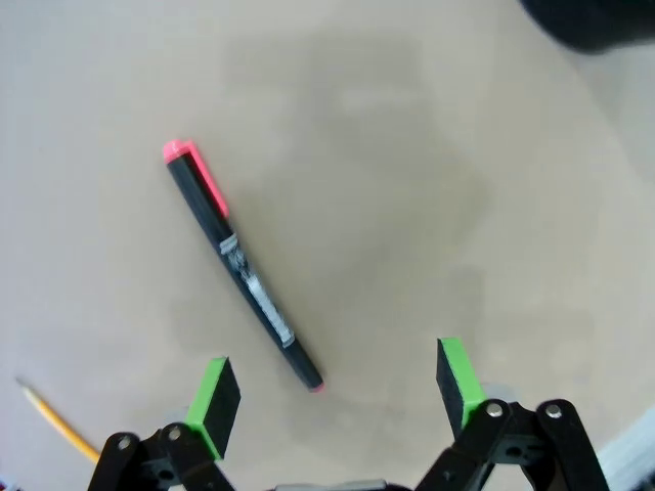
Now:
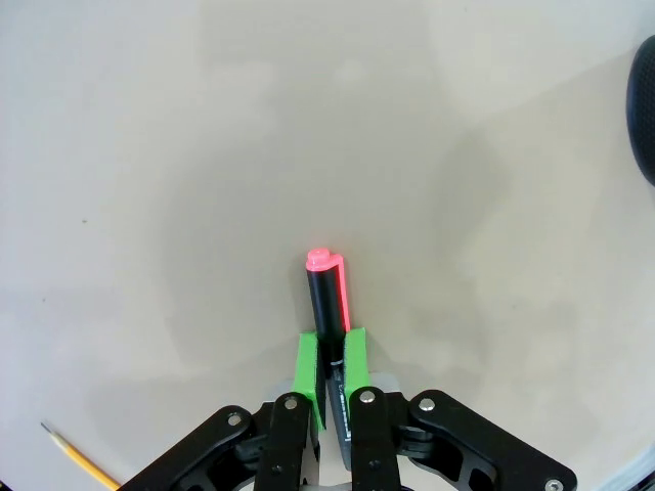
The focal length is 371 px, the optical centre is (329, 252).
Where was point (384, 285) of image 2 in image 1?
[280, 166]
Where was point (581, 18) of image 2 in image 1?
out of view
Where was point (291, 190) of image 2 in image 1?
[187, 90]
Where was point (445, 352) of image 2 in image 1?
[362, 239]
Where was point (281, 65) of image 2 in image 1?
out of view
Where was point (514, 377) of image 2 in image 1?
[455, 275]
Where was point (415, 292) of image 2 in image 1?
[311, 170]
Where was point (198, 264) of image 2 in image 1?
[121, 170]
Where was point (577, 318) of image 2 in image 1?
[514, 199]
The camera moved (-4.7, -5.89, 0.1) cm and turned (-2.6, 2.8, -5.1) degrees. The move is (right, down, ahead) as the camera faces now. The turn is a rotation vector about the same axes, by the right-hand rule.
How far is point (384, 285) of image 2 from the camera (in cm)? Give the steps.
Same point in image 1: (280, 166)
Lens distortion: small
Corrected for the turn = (280, 166) rotated by (2.6, -2.8, 5.1) degrees = (270, 142)
Disparity in y = 142 - 285 = -143 px
Pixels from centre = 142 - 252 = -110 px
Depth = (focal length * move down - pixels from centre * move ahead) / disparity = (371 * (-5.89) - (-110) * 0.1) / (-143) = (-2185.19 - (-11)) / (-143) = -2174.19 / (-143) = 15.2 cm
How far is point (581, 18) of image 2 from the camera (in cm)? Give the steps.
Same point in image 1: out of view, so can't triangulate
Depth ~ 10.5 cm
